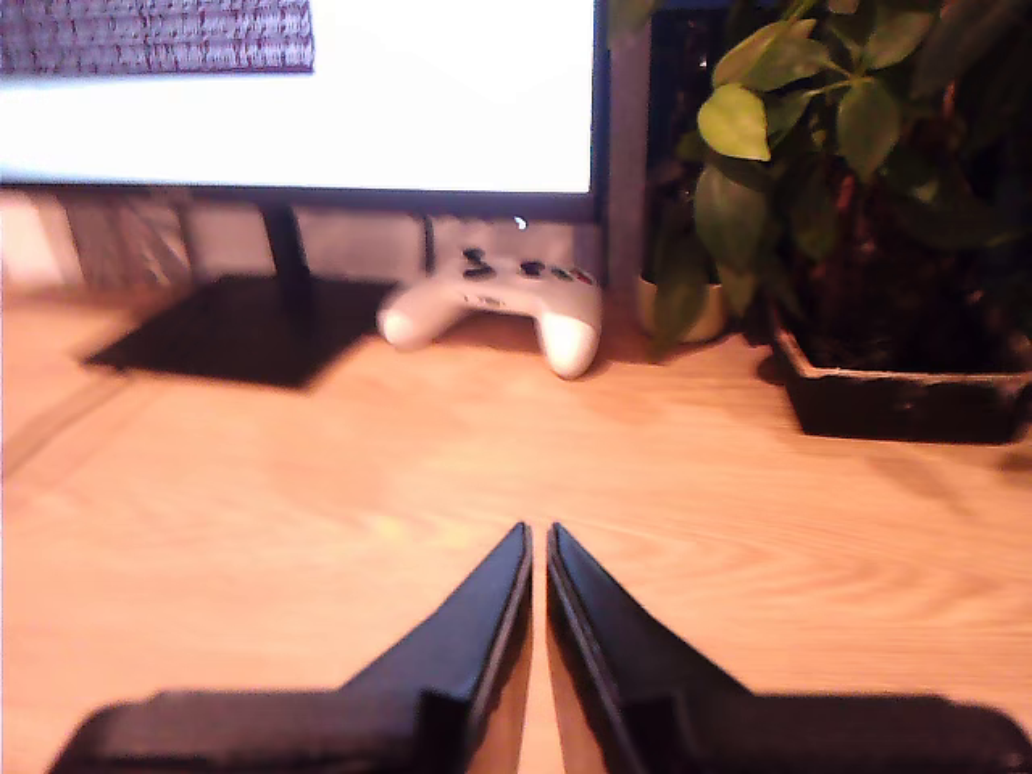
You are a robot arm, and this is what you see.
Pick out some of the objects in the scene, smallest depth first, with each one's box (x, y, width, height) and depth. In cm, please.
green potted plant: [692, 0, 340, 442], 32.8 cm
black computer monitor: [0, 0, 608, 385], 39.4 cm
white game controller: [377, 248, 224, 131], 48.1 cm

